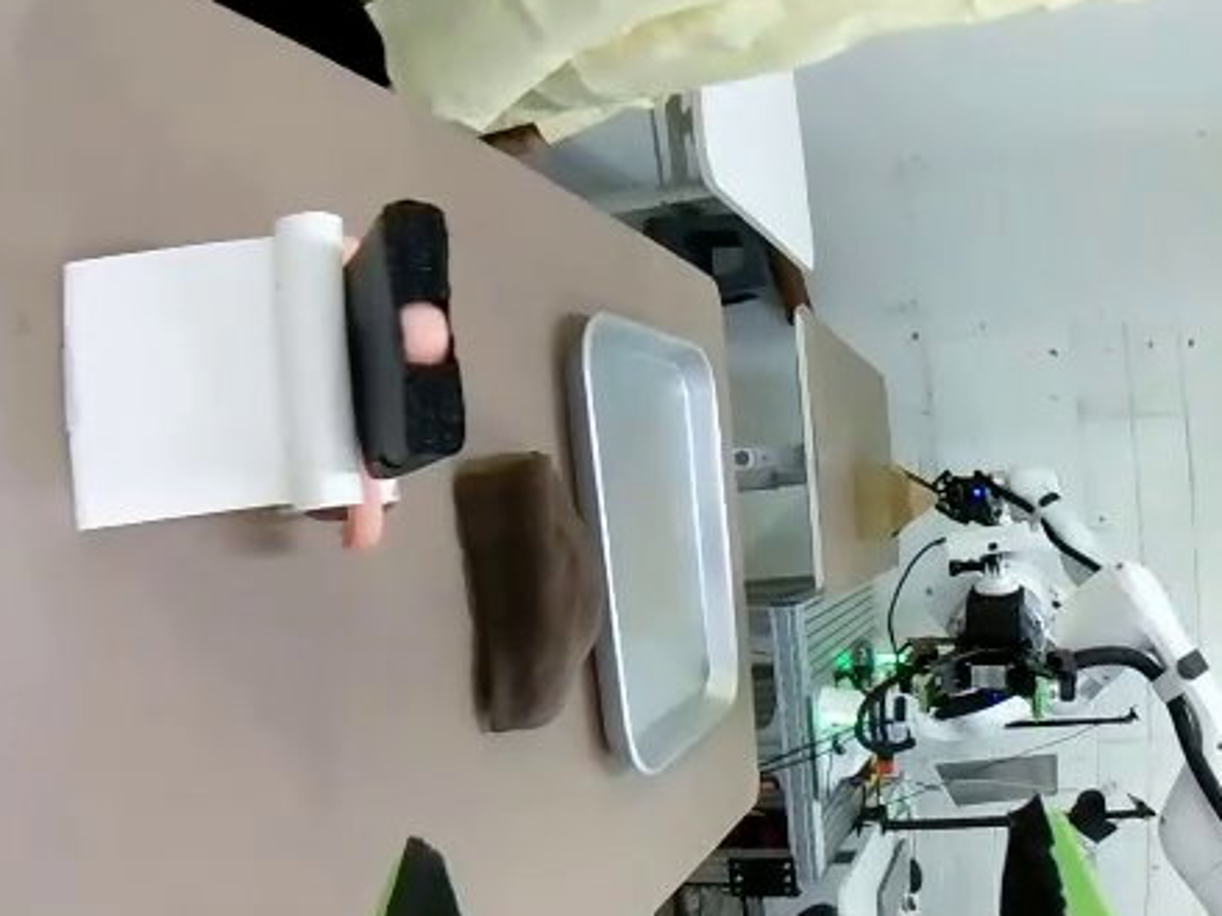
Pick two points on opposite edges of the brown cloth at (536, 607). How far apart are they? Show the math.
True size ~ 16.8 cm
Edges: (519, 456), (549, 719)
Size in pixels = sqrt((549 - 519)**2 + (719 - 456)**2) = 265 px
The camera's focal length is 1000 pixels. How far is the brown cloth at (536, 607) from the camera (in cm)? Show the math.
Distance = focal length * true size / size in pixels = 1000 * 16.8 / 265 = 63.4 cm
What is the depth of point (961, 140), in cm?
364.1
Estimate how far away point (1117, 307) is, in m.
3.682
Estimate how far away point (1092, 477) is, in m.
3.803
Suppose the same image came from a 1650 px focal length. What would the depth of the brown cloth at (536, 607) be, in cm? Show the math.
Distance = focal length * true size / size in pixels = 1650 * 16.8 / 265 = 104.6 cm
